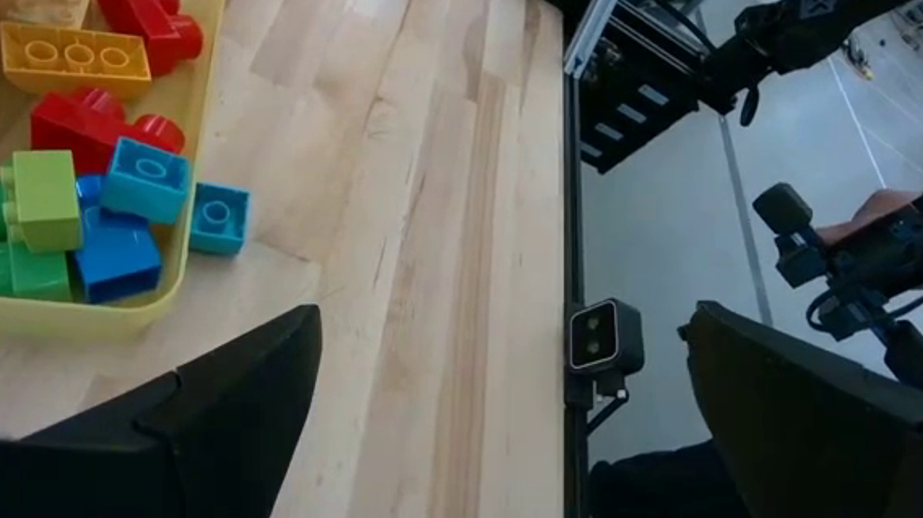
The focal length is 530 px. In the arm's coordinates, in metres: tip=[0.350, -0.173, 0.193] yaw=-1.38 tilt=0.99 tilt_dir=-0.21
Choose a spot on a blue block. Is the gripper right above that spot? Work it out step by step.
Blue block: pixel (150, 172)
Going straight down, the gripper lands at: (268, 451)
Gap right in the image ≈ -0.086 m
Gap up in the image ≈ 0.114 m
Image right, in the arm's axes = (cos(yaw), sin(yaw)) = (cos(-1.38), sin(-1.38)) = (0.190, -0.982)
Image up, in the arm's axes = (-sin(yaw), cos(yaw)) = (0.982, 0.190)
Move = gap right × image right + gap up × image up = -0.086 × (0.190, -0.982) + 0.114 × (0.982, 0.190) = (0.096, 0.106) m
New position = tip + move = (0.350, -0.173) + (0.096, 0.106) = (0.446, -0.067) m
Length of the move = √(0.096² + 0.106²) = 0.143 m
Lined up (within 0.02 m)? 0.143 ≥ 0.02, so no
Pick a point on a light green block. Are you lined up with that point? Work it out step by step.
Light green block: pixel (38, 177)
Going straight down, the gripper lands at: (268, 451)
Gap right in the image ≈ -0.120 m
Gap up in the image ≈ 0.086 m
Image right, in the arm's axes = (cos(yaw), sin(yaw)) = (cos(-1.38), sin(-1.38)) = (0.190, -0.982)
Image up, in the arm's axes = (-sin(yaw), cos(yaw)) = (0.982, 0.190)
Move = gap right × image right + gap up × image up = -0.120 × (0.190, -0.982) + 0.086 × (0.982, 0.190) = (0.062, 0.134) m
New position = tip + move = (0.350, -0.173) + (0.062, 0.134) = (0.412, -0.039) m
Length of the move = √(0.062² + 0.134²) = 0.148 m
Lined up (within 0.02 m)? 0.148 ≥ 0.02, so no
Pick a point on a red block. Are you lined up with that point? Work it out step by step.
Red block: pixel (78, 124)
Going straight down, the gripper lands at: (268, 451)
Gap right in the image ≈ -0.122 m
Gap up in the image ≈ 0.136 m
Image right, in the arm's axes = (cos(yaw), sin(yaw)) = (cos(-1.38), sin(-1.38)) = (0.190, -0.982)
Image up, in the arm's axes = (-sin(yaw), cos(yaw)) = (0.982, 0.190)
Move = gap right × image right + gap up × image up = -0.122 × (0.190, -0.982) + 0.136 × (0.982, 0.190) = (0.110, 0.146) m
New position = tip + move = (0.350, -0.173) + (0.110, 0.146) = (0.460, -0.027) m
Length of the move = √(0.110² + 0.146²) = 0.183 m
Lined up (within 0.02 m)? 0.183 ≥ 0.02, so no
